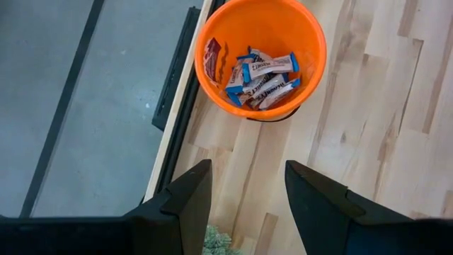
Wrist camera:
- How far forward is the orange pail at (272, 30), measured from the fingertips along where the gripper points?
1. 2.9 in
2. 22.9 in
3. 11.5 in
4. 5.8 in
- 3.
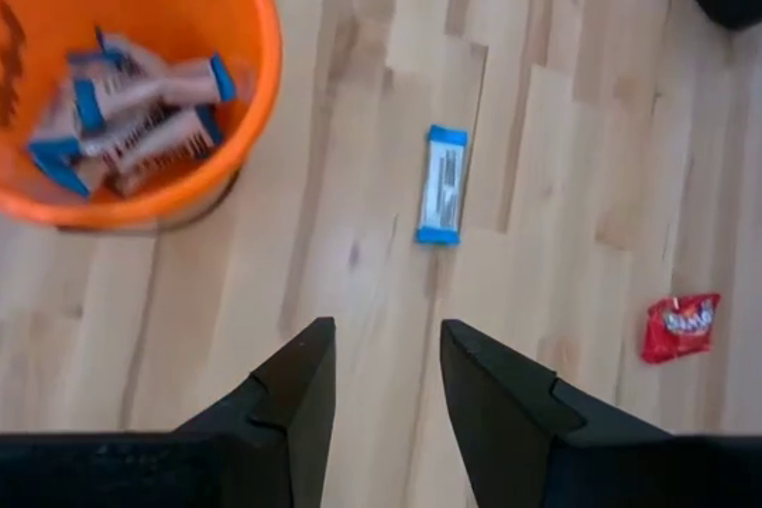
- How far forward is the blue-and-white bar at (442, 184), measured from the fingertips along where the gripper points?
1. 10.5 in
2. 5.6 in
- 1.
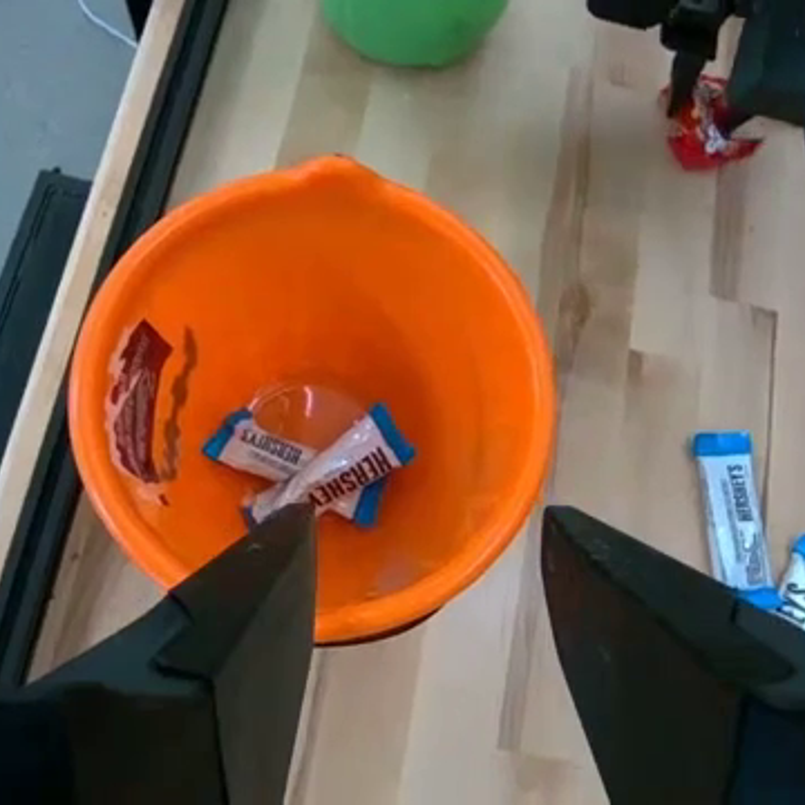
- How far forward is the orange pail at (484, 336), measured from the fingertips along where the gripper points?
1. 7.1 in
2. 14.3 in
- 1.
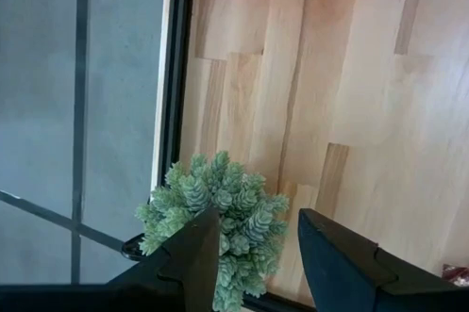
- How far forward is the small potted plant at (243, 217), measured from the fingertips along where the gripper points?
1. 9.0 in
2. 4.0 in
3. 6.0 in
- 3.
